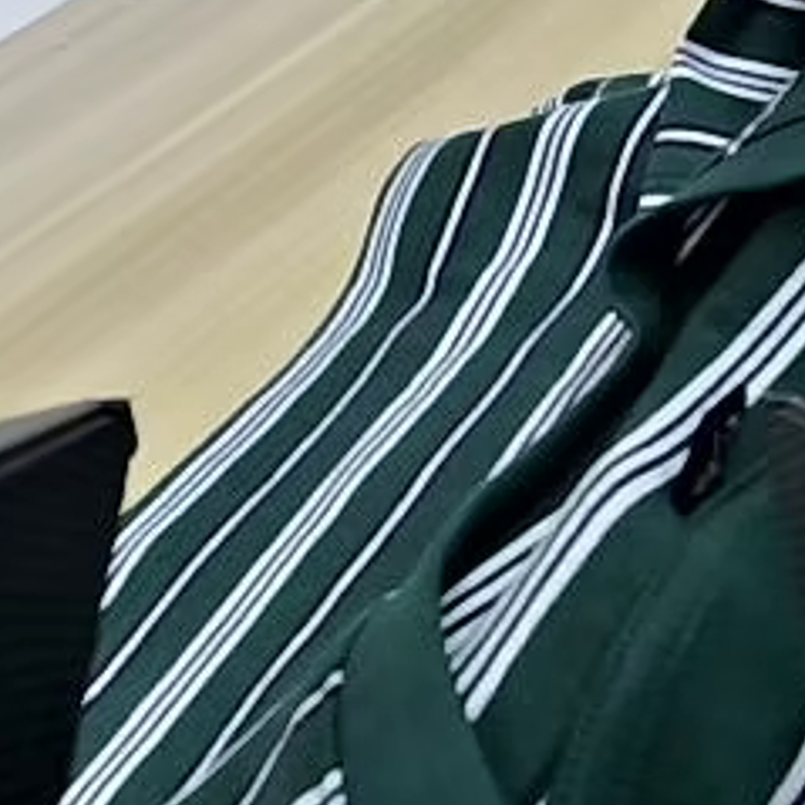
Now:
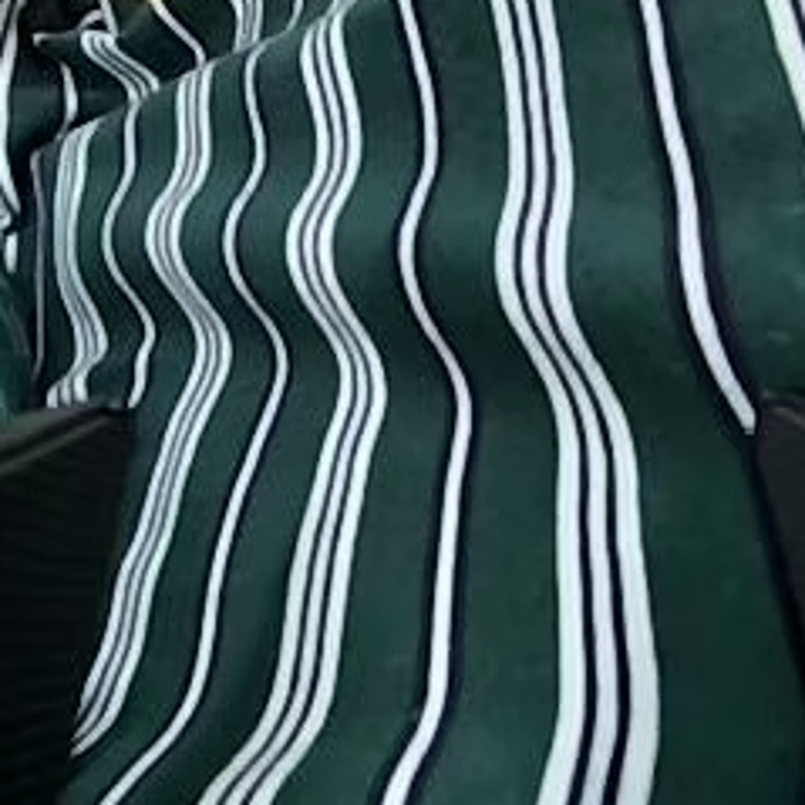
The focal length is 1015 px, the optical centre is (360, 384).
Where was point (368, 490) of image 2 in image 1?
out of view
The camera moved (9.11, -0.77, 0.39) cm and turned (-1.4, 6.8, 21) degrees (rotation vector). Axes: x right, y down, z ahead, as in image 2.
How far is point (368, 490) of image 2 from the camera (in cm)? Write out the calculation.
In image 1: out of view, so can't triangulate
Estimated depth ≈ 14.6 cm
